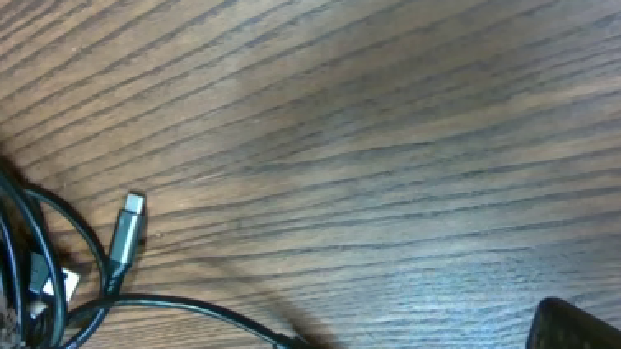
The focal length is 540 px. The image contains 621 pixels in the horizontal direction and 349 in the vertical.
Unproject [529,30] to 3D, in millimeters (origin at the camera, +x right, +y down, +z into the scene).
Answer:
(68, -45, 169)

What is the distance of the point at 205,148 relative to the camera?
206 mm

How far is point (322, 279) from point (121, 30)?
0.124m

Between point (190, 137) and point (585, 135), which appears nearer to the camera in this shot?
point (585, 135)

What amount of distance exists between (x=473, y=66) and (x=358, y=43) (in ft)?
0.126

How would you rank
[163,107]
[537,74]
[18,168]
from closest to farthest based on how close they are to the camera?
[537,74] < [163,107] < [18,168]

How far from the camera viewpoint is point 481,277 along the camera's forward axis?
20.2 centimetres

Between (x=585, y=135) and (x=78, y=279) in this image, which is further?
(x=78, y=279)

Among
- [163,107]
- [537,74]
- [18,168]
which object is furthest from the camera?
[18,168]

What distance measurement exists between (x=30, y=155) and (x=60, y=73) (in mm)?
42

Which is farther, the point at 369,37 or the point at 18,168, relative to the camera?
the point at 18,168

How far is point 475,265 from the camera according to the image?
20.1 centimetres

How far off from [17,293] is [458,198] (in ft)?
0.610

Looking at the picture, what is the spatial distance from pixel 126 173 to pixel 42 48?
0.061 meters

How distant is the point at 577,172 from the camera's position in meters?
0.182

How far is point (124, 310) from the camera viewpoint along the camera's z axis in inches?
9.57

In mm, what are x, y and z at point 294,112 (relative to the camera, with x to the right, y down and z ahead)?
(-6, -23, 194)

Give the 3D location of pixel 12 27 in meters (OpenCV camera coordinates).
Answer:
(-0.122, -0.060, 0.205)

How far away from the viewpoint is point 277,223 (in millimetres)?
211

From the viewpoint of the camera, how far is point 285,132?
7.76 inches

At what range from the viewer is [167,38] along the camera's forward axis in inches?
7.63

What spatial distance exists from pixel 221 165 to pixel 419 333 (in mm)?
100

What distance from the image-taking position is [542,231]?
0.191 meters
